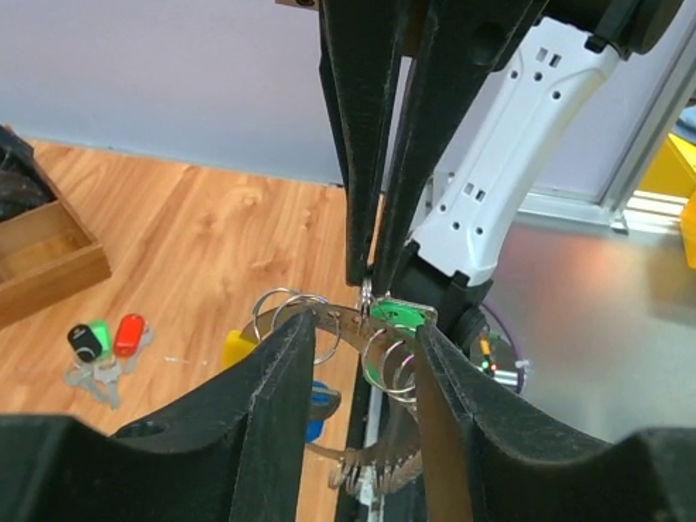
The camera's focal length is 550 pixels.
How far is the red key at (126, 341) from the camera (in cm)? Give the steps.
Physical span ≈ 4.5 cm
Endpoints: (121, 358), (135, 315)
Apparent span = √((135 - 121)² + (358 - 315)²) = 45 px
Depth = focal length × physical span / apparent span = 550 × 4.5 / 45 = 55.0 cm
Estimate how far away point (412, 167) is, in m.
0.14
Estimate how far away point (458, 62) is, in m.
0.12
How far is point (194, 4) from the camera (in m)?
0.64
